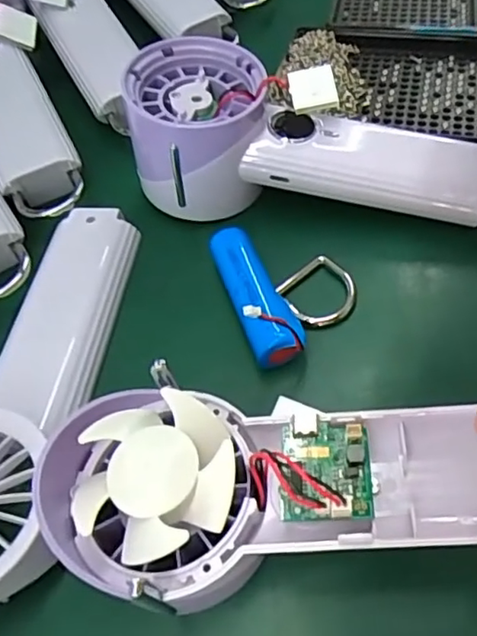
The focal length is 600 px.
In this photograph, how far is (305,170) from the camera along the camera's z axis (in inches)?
10.34

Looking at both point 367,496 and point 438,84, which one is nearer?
point 367,496

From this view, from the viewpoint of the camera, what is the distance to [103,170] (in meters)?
0.318

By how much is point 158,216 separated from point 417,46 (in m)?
0.180

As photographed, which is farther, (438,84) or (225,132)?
(438,84)

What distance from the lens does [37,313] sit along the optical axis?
27.7 cm

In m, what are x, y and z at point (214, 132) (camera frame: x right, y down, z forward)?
(-0.009, -0.078, 0.248)

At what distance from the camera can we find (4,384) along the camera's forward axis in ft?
0.851

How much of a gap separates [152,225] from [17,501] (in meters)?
0.141

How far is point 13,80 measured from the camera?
328 millimetres

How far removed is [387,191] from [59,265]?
0.153 meters

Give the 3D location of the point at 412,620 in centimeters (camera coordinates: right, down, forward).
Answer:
(5.5, 9.4, 19.1)

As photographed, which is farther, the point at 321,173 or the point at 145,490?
the point at 321,173

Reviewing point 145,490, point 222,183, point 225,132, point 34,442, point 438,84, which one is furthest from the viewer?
point 438,84

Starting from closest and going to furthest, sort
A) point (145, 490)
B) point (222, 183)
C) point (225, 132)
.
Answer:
1. point (145, 490)
2. point (225, 132)
3. point (222, 183)

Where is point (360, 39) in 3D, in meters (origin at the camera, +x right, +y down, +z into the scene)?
(0.071, -0.163, 0.335)

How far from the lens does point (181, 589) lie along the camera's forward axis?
0.584 feet

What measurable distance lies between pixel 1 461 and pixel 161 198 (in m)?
0.136

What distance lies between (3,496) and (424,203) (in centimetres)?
19.7

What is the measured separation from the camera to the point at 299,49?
32.8cm

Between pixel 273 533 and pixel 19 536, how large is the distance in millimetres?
78

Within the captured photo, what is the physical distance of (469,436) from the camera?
19.4 cm

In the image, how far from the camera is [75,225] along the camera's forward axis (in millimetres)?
292
